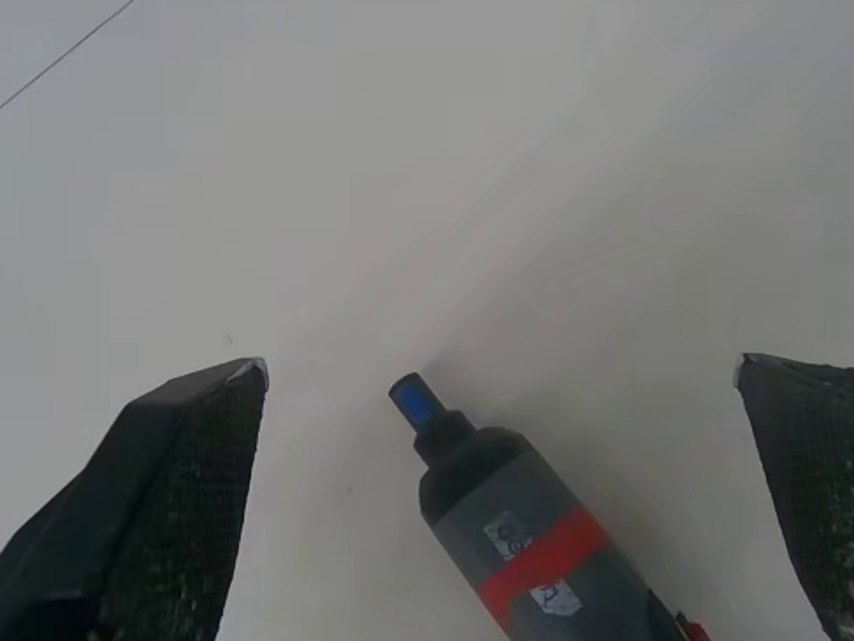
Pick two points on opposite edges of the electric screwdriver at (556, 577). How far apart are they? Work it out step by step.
Physical span: about 3.1 cm
Opposite edges: (503, 628), (604, 534)
Apparent span = sqrt((604 - 503)^2 + (628 - 534)^2) = 138 px
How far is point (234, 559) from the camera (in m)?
0.09
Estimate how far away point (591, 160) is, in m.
0.21
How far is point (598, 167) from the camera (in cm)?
20.5
